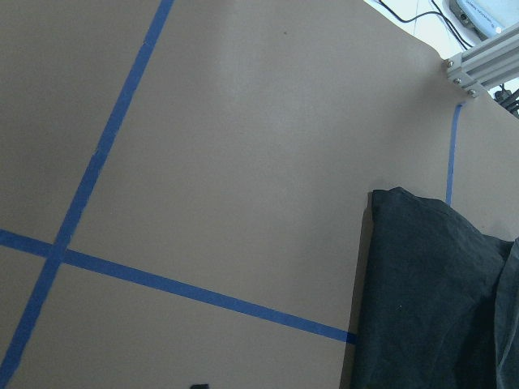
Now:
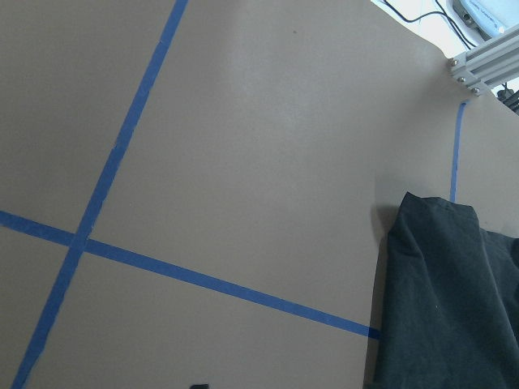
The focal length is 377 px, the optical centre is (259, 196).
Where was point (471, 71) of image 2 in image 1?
[467, 72]
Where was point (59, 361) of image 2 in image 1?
[35, 378]
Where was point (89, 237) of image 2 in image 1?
[68, 247]
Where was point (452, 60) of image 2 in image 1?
[448, 61]
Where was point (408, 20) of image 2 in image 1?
[403, 20]
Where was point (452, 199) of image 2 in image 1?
[447, 203]
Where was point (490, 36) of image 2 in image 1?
[487, 36]
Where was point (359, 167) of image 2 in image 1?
[352, 171]
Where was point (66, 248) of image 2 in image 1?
[43, 259]
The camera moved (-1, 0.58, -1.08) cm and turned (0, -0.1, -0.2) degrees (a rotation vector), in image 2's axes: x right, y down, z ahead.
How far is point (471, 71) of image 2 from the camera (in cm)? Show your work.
Match in image 1: (467, 72)
Lens distortion: small
Corrected for the turn = (467, 72) rotated by (0, 0.1, 0.2) degrees = (468, 73)
Disparity in x = 468 - 471 = -3 px, too small to triangulate
Estimated depth ~ 52.7 cm
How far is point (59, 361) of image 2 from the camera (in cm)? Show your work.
Match in image 1: (35, 378)
Lens distortion: small
Corrected for the turn = (35, 378) rotated by (0, 0.1, 0.2) degrees = (35, 377)
Disparity in x = 35 - 59 = -24 px
Pixels from centre = 35 - 259 = -224 px
Depth = (focal length * move right - pixels from centre * move ahead) / disparity = (377 * (-1) - (-224) * (-1.08)) / (-24) = (-377 - 241.92) / (-24) = -618.92 / (-24) = 25.8 cm
